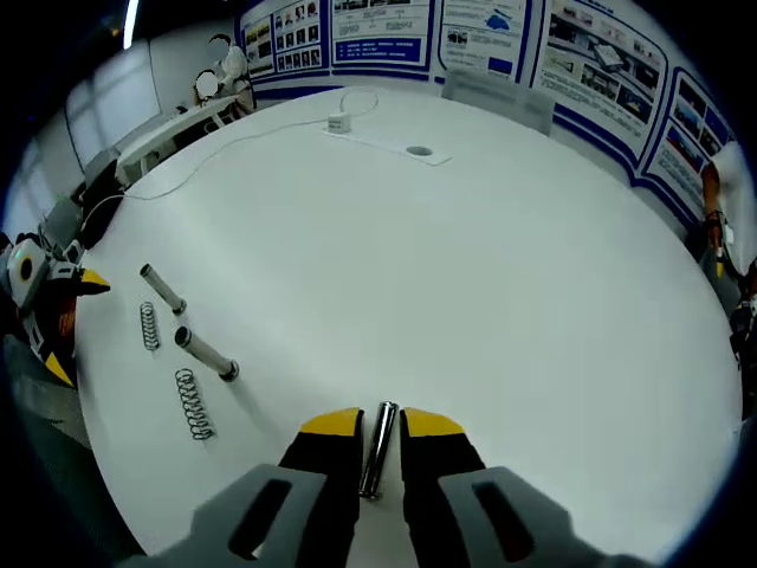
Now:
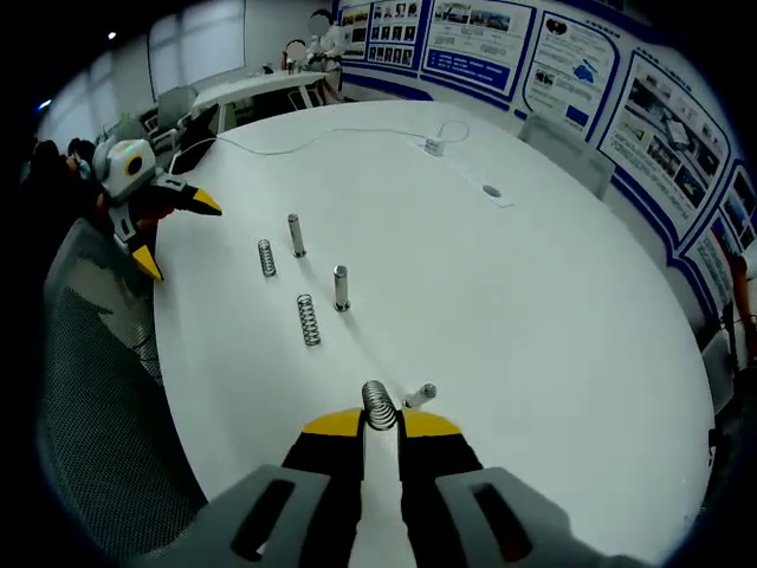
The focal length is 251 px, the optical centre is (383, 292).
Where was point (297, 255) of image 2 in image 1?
[176, 312]
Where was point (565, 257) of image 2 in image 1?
[534, 203]
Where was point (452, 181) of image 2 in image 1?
[365, 154]
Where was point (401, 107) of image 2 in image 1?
[305, 101]
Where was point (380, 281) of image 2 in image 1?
[273, 318]
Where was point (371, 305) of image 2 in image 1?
[266, 360]
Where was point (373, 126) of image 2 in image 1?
[271, 127]
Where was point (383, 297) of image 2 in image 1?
[280, 343]
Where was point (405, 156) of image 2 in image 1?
[305, 145]
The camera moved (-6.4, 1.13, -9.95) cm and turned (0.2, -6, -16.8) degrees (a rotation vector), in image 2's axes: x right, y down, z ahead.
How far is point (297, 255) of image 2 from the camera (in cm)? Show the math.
Match in image 1: (176, 312)
Lens distortion: too large to triangulate
Depth by eye ≈ 29.3 cm
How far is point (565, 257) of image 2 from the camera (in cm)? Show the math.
Match in image 1: (534, 203)
Lens distortion: too large to triangulate
Depth by eye ≈ 36.4 cm
